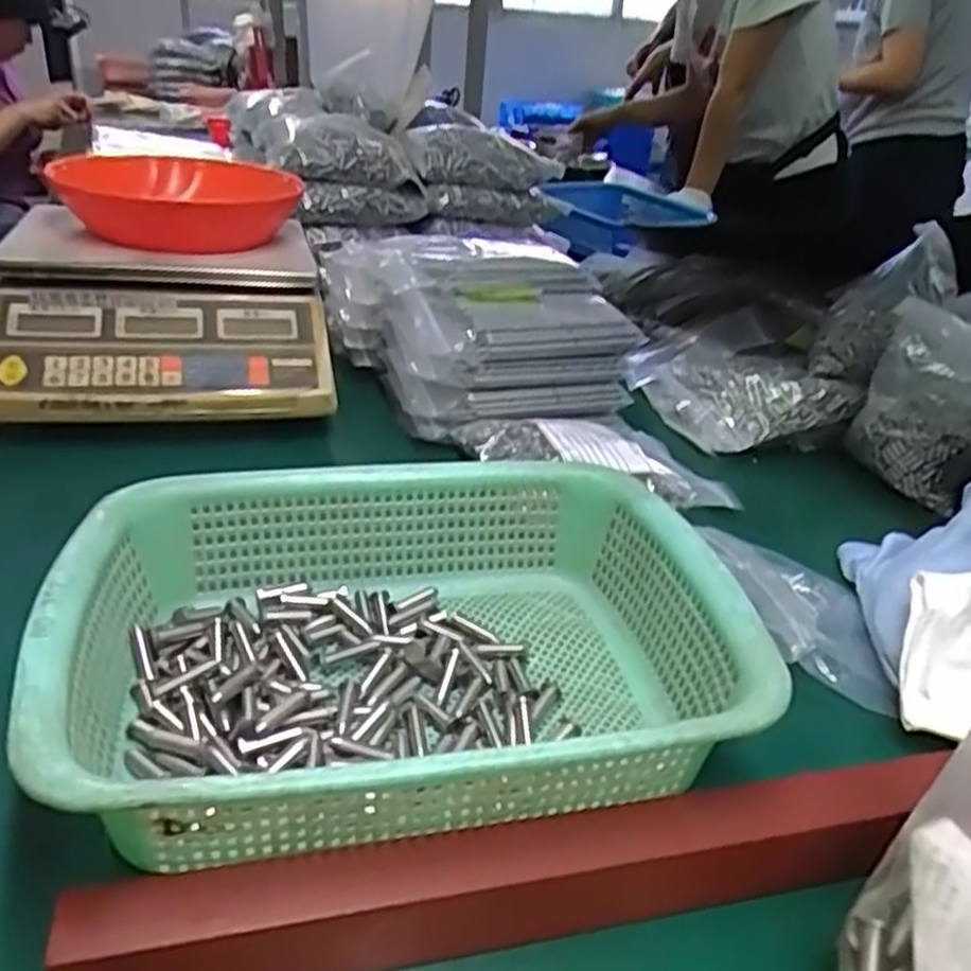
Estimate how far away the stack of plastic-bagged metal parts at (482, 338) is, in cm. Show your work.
Opposite edges: (335, 338), (642, 338)
Physical span ≈ 28.5 cm
Apparent span = 642 - 335 = 307 px
Focal length ≈ 820 px
Distance = focal length * physical span / apparent span = 820 * 28.5 / 307 = 76.1 cm
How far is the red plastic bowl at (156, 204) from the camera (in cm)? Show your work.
Opposite edges: (44, 178), (302, 198)
Physical span ≈ 23.8 cm
Apparent span = sqrt((302 - 44)^2 + (198 - 178)^2) = 259 px
Distance = focal length * physical span / apparent span = 820 * 23.8 / 259 = 75.4 cm
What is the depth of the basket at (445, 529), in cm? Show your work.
Opposite edges: (9, 770), (782, 656)
Physical span ≈ 36.6 cm
Apparent span = sqrt((782 - 9)^2 + (770 - 656)^2) = 781 px
Distance = focal length * physical span / apparent span = 820 * 36.6 / 781 = 38.4 cm
